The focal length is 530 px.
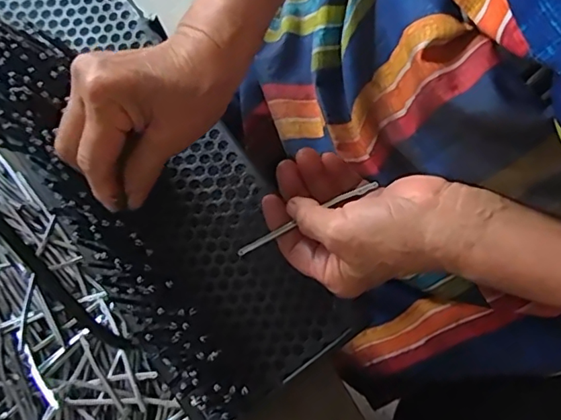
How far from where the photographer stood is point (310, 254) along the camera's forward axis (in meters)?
0.354

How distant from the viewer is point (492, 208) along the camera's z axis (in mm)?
297

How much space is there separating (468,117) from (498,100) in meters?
0.018

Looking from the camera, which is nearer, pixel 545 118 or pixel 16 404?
pixel 545 118

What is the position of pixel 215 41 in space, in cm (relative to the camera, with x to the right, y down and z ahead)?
(-3.9, -10.3, 32.9)

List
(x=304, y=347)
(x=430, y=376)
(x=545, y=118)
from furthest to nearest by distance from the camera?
(x=430, y=376), (x=304, y=347), (x=545, y=118)

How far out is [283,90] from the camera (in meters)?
0.485

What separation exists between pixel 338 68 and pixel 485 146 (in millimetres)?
203

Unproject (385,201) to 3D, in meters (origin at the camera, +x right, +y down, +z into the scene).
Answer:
(0.063, -0.005, 0.313)

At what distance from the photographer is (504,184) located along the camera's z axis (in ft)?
0.978

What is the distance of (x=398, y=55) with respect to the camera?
323 millimetres

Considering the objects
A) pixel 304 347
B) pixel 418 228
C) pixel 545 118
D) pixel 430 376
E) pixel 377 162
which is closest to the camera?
pixel 545 118

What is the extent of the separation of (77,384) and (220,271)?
6.31 inches

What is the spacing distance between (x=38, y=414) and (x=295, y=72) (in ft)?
1.190

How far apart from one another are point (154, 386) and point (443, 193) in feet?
0.966

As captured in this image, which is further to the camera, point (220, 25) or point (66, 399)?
point (66, 399)

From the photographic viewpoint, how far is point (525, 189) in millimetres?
292

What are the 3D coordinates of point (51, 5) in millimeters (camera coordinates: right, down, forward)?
(-192, -173, 470)

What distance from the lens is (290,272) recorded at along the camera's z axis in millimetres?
398

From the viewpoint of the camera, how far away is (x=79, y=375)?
0.458m

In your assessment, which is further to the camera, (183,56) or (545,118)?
(183,56)

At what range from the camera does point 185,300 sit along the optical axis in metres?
0.408

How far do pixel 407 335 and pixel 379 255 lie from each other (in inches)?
9.35
